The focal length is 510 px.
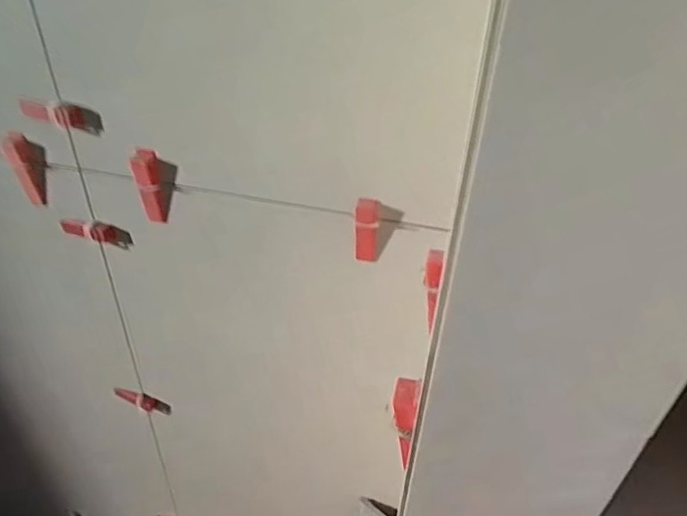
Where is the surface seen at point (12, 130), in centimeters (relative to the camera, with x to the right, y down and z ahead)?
(-36.0, -13.8, 56.4)

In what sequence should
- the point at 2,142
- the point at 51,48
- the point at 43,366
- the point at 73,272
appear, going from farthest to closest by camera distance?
the point at 43,366 → the point at 73,272 → the point at 2,142 → the point at 51,48

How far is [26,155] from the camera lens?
0.594 metres

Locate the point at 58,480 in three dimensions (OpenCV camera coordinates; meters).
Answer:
(-0.595, 0.464, 1.074)

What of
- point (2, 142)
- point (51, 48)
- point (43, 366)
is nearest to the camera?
point (51, 48)

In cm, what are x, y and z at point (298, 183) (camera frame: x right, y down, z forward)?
(-4.8, -8.0, 54.6)

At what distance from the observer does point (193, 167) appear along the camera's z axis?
555mm

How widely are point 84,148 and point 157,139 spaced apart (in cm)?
10.1

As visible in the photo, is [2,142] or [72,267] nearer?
[2,142]

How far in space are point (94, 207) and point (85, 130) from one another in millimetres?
101

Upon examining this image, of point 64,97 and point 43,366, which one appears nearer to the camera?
point 64,97

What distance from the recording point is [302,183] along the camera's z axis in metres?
0.545

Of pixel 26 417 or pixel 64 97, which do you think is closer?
pixel 64 97

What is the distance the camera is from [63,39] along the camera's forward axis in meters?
0.512

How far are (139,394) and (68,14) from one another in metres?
0.546

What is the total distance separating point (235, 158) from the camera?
547 millimetres

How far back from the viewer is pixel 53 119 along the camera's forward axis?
543mm

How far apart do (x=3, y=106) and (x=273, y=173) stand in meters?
0.284

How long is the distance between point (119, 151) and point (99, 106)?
0.049m

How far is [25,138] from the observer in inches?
22.74

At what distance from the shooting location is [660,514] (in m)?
0.223

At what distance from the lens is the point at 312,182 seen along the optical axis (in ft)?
1.777

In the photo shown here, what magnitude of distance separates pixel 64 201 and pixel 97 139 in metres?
0.109
